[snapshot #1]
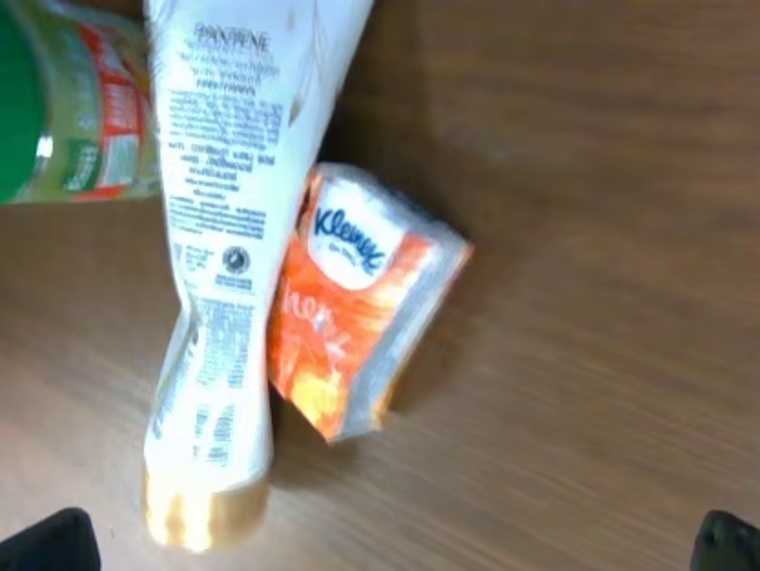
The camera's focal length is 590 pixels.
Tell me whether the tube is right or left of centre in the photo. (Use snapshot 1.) Left.
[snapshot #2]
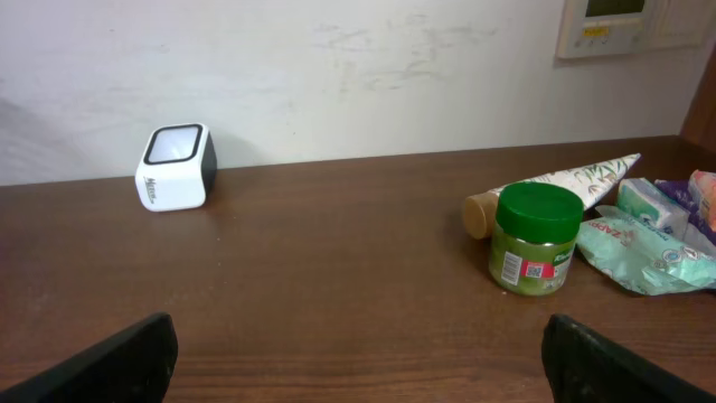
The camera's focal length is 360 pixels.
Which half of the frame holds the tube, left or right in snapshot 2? Right.
